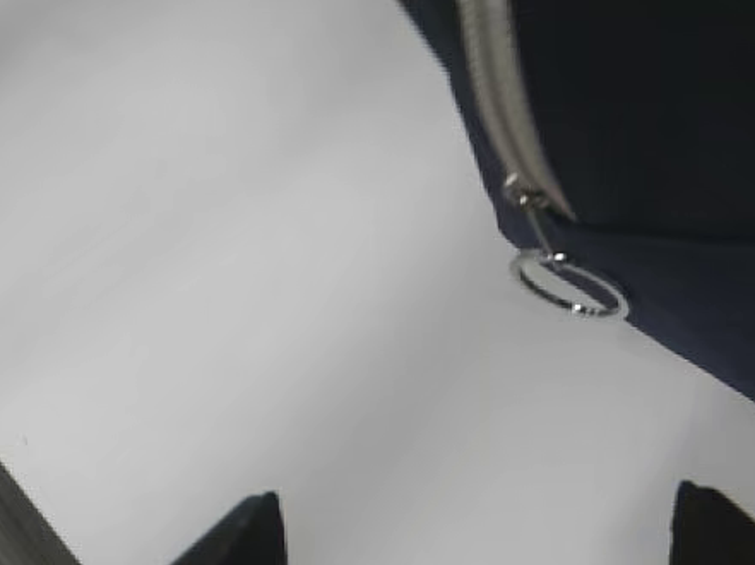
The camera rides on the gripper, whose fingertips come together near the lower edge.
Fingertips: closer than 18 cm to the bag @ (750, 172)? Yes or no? Yes.
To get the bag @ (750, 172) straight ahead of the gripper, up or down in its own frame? Up.
